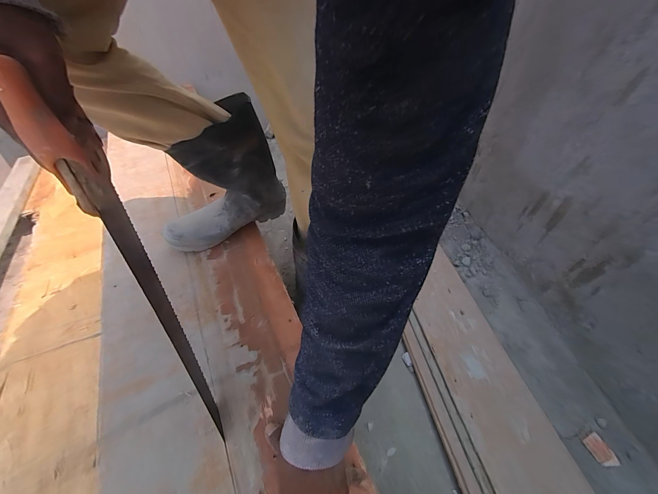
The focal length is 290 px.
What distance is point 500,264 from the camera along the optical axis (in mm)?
784

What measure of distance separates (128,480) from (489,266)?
85.6 cm

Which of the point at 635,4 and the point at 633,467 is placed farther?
the point at 633,467

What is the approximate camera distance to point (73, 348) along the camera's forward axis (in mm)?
609

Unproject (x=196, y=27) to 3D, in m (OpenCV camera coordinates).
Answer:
(-0.497, -0.822, 1.077)

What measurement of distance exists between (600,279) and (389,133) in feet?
2.153

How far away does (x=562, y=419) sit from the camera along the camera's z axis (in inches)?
21.79

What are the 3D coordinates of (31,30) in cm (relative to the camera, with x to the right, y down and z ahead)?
(-24.0, -17.5, 23.2)

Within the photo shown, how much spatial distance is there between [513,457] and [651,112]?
0.587m

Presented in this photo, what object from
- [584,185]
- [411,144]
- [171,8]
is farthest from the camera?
[171,8]

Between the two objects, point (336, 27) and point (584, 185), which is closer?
point (336, 27)

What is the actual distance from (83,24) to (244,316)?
1.418ft

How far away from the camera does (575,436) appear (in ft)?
1.753

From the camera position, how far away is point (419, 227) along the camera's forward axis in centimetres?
16.1

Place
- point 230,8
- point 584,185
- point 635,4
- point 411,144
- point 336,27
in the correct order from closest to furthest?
1. point 336,27
2. point 411,144
3. point 230,8
4. point 635,4
5. point 584,185

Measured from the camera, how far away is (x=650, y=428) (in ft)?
1.620

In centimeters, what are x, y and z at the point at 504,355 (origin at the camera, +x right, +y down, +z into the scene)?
(36.1, 22.4, 59.2)

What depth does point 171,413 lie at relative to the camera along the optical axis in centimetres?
39.4

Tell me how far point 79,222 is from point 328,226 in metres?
0.977

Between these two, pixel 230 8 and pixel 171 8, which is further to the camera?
pixel 171 8

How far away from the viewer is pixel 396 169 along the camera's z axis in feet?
0.451

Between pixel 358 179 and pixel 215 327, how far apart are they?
1.390ft

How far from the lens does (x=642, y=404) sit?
0.502 metres
